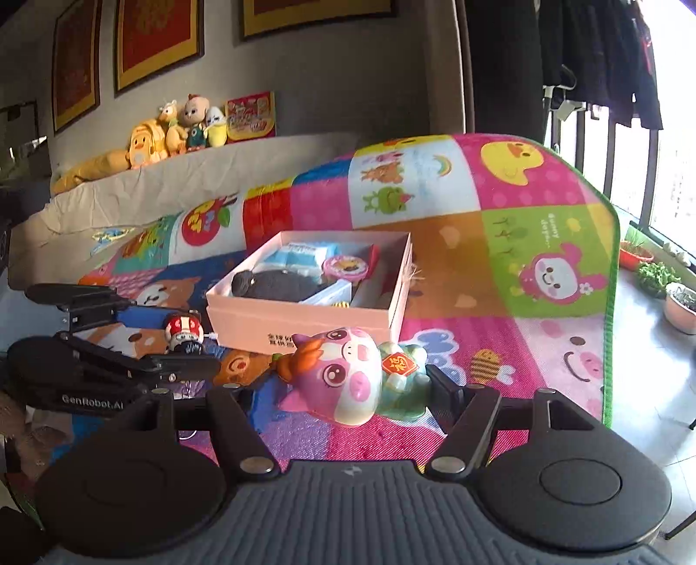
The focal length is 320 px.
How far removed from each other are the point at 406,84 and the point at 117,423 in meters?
1.359

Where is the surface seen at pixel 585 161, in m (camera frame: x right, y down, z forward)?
(2.549, -1.434, 2.658)

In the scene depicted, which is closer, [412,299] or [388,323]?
[388,323]

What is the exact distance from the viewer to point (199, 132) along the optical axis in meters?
1.266

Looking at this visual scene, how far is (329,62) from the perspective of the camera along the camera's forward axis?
1.090 meters

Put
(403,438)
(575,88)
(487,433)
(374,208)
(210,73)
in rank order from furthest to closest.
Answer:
(210,73)
(575,88)
(374,208)
(403,438)
(487,433)

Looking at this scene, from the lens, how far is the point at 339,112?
3.867ft

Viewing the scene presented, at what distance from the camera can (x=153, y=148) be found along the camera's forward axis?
4.248ft

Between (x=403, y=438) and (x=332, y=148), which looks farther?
(x=332, y=148)

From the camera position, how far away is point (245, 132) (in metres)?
1.267

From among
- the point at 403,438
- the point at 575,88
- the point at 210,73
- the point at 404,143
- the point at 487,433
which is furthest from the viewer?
the point at 210,73

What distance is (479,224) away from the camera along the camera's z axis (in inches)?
17.81

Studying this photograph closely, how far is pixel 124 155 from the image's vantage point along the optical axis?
1323mm

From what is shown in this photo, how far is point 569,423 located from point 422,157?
20.28 inches

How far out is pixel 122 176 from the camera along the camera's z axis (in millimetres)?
1284

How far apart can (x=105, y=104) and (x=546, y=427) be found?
231.2 cm

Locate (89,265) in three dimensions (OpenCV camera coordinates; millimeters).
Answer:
(-1002, -105, 933)

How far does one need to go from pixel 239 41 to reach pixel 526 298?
154.3 centimetres

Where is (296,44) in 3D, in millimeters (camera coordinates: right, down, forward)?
(-239, -1058, 1069)

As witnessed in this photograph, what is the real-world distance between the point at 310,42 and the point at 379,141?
59.5cm

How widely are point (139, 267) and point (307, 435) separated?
595 millimetres

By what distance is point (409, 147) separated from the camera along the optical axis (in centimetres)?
55.3

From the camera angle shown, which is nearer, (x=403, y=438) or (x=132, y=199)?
(x=403, y=438)
